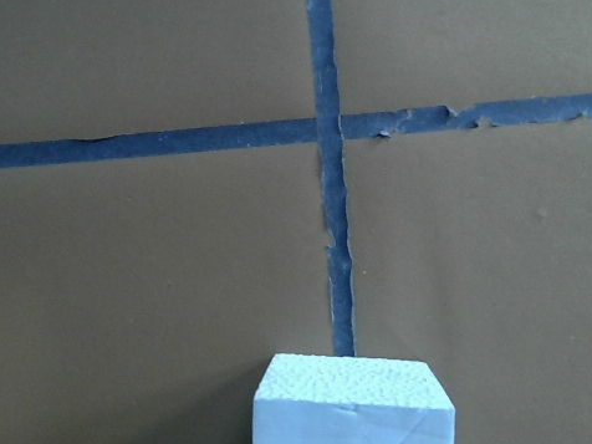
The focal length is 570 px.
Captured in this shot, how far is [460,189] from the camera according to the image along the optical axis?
0.215m

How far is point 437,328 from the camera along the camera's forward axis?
0.708 ft

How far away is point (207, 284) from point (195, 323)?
16mm

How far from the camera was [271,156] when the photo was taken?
220 millimetres

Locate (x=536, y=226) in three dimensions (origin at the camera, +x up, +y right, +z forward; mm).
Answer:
(-2, 90, 213)

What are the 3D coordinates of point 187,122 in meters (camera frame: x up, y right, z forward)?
(0.039, -0.042, 0.222)

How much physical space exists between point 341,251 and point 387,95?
0.203ft

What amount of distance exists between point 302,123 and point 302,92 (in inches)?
0.47

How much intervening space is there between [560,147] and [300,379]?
12.8 cm

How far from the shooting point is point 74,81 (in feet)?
0.737

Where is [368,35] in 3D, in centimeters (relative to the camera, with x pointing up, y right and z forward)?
(7.1, 2.8, 21.7)

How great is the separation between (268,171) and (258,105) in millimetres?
26

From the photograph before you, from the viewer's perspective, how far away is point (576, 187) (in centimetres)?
21.2

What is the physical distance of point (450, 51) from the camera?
215 mm

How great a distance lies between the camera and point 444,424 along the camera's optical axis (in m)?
0.158

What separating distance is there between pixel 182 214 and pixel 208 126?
0.036m

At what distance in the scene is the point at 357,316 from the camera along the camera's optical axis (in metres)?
0.218

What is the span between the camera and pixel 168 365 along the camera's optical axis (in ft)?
0.729
